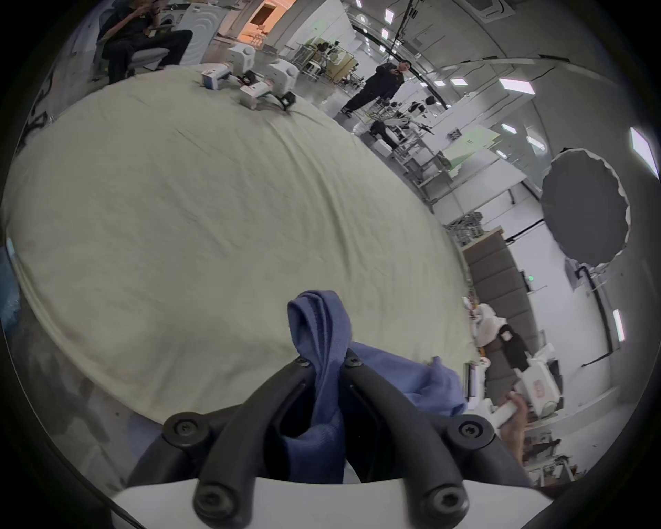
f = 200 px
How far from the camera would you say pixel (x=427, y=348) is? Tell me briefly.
About 0.460m.
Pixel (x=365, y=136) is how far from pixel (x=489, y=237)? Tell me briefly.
That's roughly 2.948m.
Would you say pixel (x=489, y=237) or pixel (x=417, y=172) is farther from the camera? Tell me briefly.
I'd go with pixel (x=417, y=172).
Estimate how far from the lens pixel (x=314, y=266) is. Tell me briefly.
The camera is 0.333m from pixel (x=314, y=266).
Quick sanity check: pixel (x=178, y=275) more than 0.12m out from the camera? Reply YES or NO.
YES
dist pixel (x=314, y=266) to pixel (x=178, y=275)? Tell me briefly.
My estimate is 0.211m.
